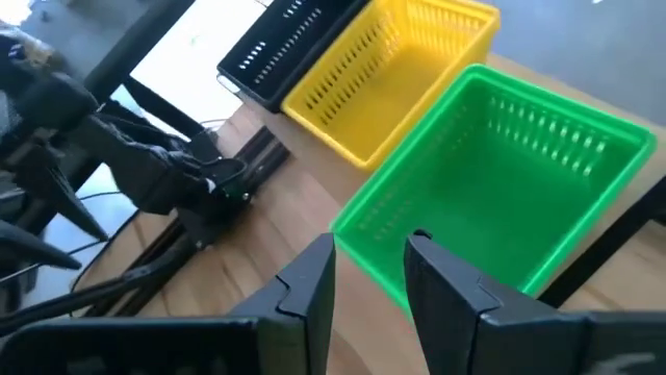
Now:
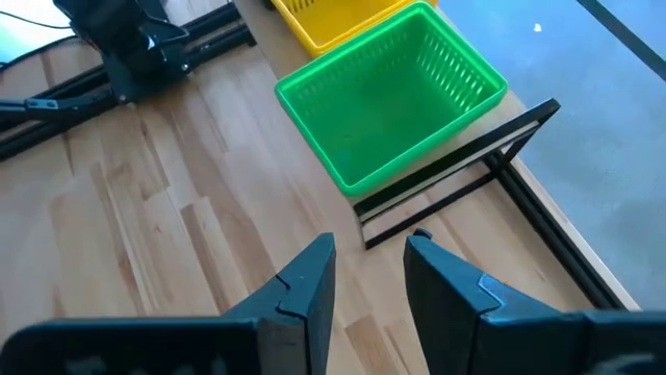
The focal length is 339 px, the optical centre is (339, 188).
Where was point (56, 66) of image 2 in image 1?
[146, 229]
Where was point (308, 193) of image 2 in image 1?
hidden
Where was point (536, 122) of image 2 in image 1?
out of view
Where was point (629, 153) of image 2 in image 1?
out of view
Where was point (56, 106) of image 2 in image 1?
[148, 271]
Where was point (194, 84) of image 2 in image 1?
[258, 209]
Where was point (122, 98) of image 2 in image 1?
[198, 244]
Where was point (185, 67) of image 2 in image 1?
[246, 195]
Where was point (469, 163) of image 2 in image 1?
[620, 239]
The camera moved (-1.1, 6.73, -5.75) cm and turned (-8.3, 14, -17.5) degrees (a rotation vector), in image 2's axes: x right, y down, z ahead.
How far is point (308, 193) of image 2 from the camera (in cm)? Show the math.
Match in image 1: hidden, so can't triangulate
Depth by eye ≈ 47.6 cm
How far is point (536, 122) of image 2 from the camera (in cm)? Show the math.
Match in image 1: out of view, so can't triangulate
Depth by eye ≈ 30.1 cm
